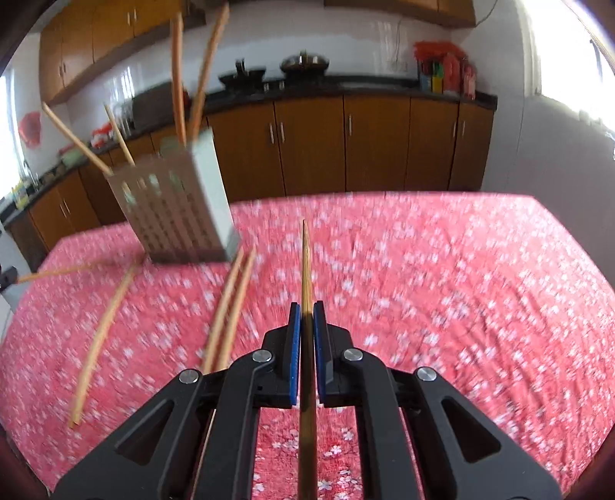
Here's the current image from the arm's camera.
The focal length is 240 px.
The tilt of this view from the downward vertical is 50°.
